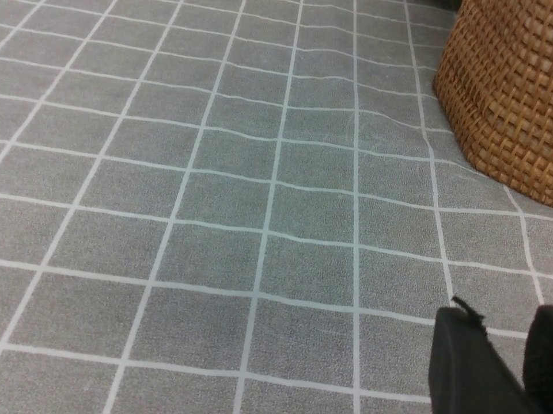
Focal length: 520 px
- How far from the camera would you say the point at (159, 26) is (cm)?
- 37.8 cm.
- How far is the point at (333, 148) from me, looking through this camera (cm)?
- 30.6 cm.
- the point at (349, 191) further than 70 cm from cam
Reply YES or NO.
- NO.
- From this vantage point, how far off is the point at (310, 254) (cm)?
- 24.4 cm.
